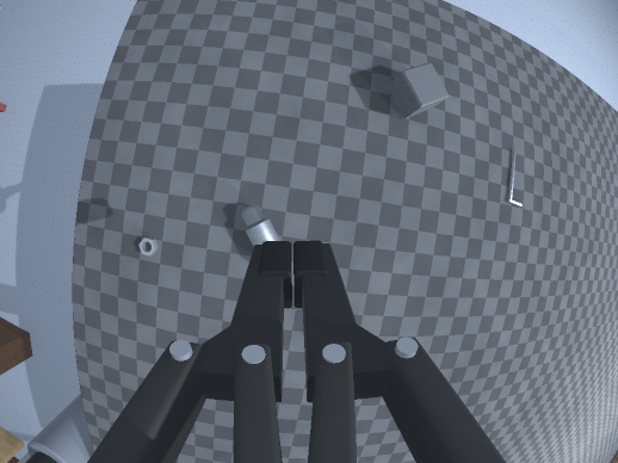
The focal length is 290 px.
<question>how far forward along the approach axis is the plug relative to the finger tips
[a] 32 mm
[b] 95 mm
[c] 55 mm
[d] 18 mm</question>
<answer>[b]</answer>
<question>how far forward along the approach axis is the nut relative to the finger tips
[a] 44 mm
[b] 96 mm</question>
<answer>[b]</answer>
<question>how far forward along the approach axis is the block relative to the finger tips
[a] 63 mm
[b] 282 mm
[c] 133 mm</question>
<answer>[c]</answer>
